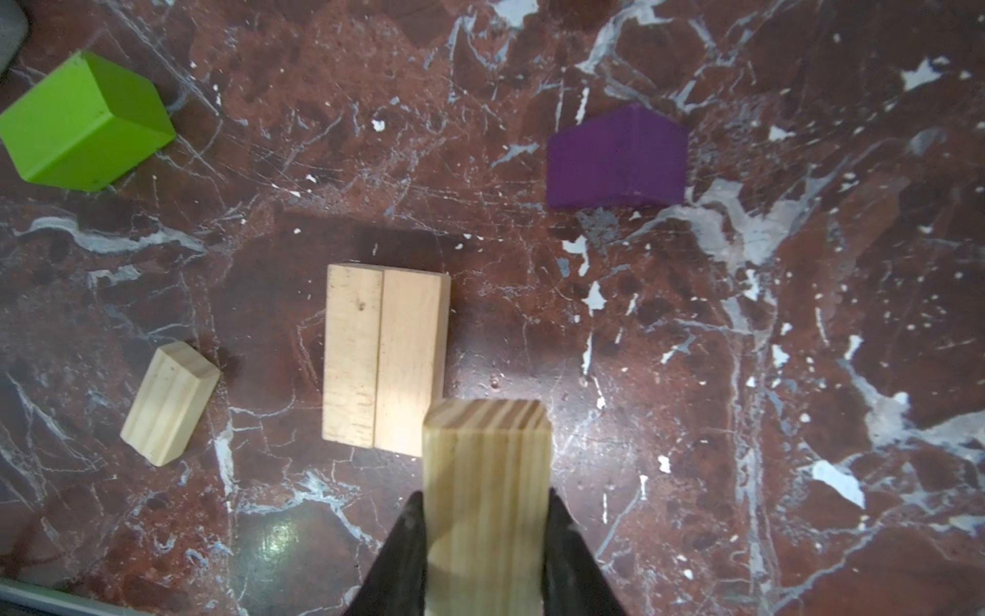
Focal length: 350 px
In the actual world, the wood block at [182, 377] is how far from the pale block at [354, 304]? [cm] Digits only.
11.6
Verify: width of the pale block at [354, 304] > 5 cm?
no
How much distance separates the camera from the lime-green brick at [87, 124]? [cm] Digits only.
15.5
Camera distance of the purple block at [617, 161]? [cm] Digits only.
12.8
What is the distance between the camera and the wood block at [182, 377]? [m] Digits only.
0.184
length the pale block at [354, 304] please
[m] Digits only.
0.075
